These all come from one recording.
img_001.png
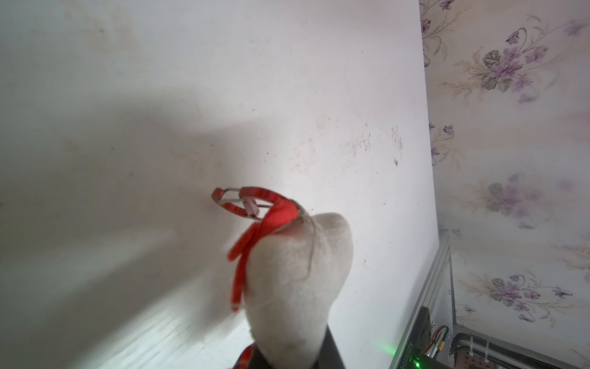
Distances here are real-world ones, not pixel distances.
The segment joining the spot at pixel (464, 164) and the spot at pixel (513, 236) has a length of 172 mm.
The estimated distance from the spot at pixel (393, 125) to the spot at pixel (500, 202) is 355 mm.
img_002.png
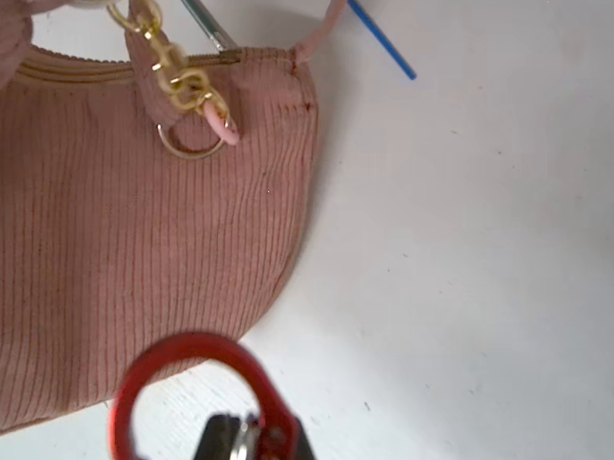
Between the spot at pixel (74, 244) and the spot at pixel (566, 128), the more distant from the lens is the spot at pixel (566, 128).
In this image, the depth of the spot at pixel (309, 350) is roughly 270 mm.
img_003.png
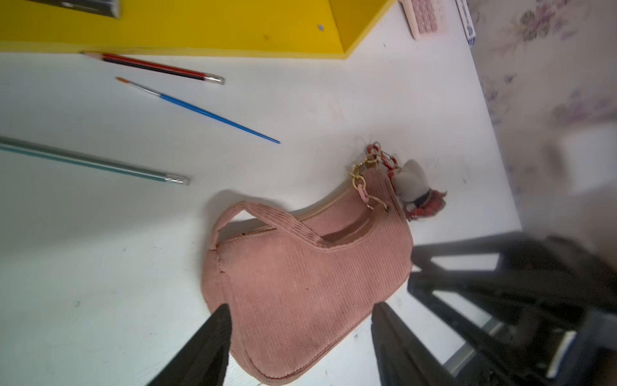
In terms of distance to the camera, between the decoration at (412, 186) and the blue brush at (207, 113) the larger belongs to the decoration.
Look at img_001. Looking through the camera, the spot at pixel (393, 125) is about 291 mm away.
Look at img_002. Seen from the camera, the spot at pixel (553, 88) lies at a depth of 245 mm.
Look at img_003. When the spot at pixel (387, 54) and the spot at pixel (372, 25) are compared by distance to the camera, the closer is the spot at pixel (372, 25).
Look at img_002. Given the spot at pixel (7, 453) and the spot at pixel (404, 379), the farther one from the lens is the spot at pixel (7, 453).
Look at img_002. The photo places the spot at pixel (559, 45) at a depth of 245 mm.
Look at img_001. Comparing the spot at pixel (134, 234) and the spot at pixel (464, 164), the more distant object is the spot at pixel (464, 164).
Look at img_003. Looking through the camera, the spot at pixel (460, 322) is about 136 mm away.
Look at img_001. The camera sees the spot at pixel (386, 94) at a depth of 272 mm.
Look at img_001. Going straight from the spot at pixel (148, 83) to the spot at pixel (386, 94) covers 255 mm.
